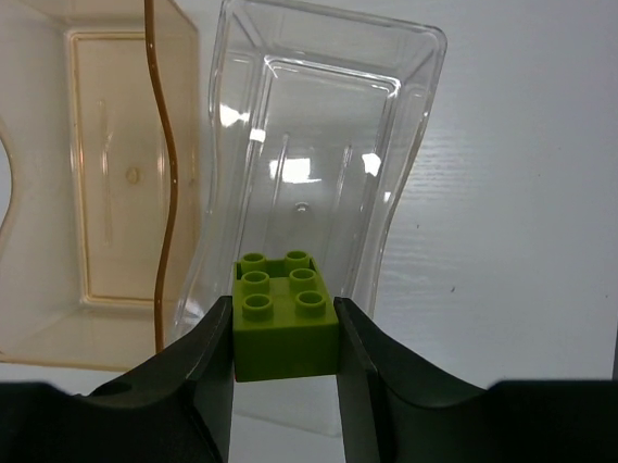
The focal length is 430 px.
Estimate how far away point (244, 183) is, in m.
0.22
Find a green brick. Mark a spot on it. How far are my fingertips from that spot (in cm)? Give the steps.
Where the fingertips would meet: pixel (286, 307), depth ≈ 14.9 cm
Green brick: pixel (285, 318), depth ≈ 12.5 cm
Ahead = object depth − fingertip depth = 12.5 − 14.9 = -2.4 cm
Right of the fingertips ≈ 0.0 cm
Down from the fingertips ≈ 0.0 cm
Distance = √(ahead² + right² + down²) = √((-2.4)² + 0.0² + 0.0²) = 2.4 cm
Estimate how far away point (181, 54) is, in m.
0.19
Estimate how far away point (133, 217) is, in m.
0.23
